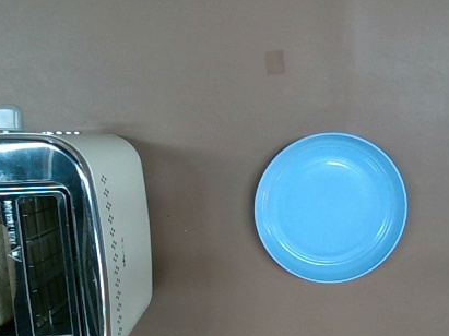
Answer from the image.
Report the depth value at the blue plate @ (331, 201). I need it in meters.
0.563 m
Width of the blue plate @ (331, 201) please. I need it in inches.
7.8 in
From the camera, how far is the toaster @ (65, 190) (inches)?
14.8 in
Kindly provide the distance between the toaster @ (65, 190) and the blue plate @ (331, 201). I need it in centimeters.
32.2 cm
